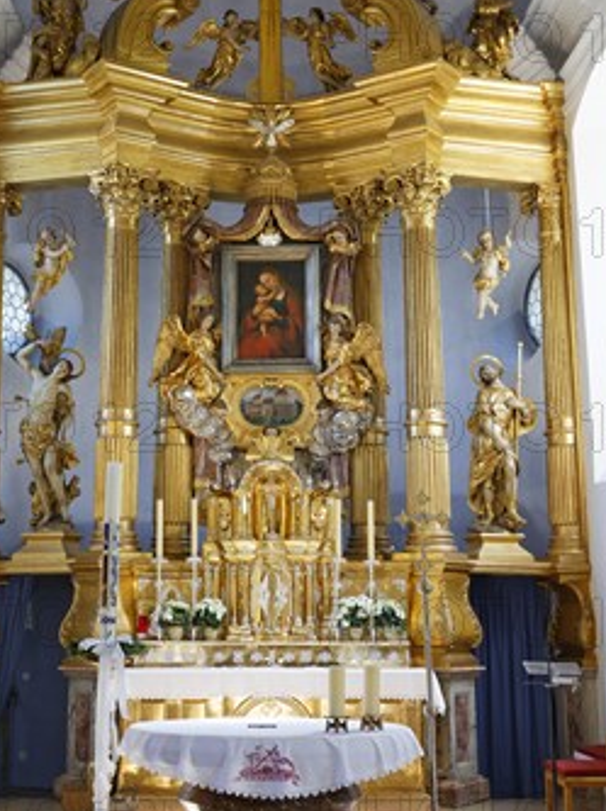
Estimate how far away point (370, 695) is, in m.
6.652
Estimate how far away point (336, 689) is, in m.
6.689
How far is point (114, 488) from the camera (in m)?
6.193
